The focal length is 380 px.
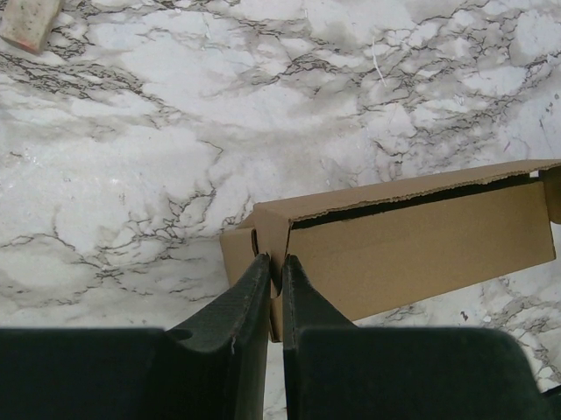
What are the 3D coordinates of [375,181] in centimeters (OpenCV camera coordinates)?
(7.3, -2.2, 28.8)

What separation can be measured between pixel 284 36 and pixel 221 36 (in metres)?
0.045

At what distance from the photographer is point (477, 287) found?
31.7 centimetres

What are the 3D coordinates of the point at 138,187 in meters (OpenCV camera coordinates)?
(-0.087, -0.014, 0.237)

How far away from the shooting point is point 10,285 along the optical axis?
21.6cm

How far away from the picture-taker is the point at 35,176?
0.724 feet

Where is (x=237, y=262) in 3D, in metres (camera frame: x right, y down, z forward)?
(-0.023, 0.028, 0.208)

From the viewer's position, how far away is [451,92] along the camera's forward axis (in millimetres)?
314

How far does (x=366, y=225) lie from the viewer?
179 mm

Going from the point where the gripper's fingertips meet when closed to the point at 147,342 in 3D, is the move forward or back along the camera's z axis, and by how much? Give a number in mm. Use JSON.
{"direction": "back", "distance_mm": 115}

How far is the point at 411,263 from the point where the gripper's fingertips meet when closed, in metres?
0.077

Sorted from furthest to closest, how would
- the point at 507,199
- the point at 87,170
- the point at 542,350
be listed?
the point at 542,350 → the point at 87,170 → the point at 507,199

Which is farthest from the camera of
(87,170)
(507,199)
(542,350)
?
(542,350)

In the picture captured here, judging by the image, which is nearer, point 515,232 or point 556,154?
point 515,232

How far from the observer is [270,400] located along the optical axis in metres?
0.260

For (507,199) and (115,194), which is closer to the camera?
(507,199)

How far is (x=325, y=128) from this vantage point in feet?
0.909

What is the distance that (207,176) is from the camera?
25.0cm

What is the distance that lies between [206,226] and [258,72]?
111mm

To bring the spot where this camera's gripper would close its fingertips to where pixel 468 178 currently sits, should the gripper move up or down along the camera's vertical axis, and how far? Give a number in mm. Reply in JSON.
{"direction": "up", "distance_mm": 37}

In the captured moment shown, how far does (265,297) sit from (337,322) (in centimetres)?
3.4

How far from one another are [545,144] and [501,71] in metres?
0.083

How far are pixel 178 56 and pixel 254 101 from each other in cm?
5.6

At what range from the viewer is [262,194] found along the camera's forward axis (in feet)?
0.858

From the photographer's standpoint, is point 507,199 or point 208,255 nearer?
point 507,199

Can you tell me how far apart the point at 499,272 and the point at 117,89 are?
24.8 cm

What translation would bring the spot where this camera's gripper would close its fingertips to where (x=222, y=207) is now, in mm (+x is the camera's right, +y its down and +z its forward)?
(-37, -22, 104)
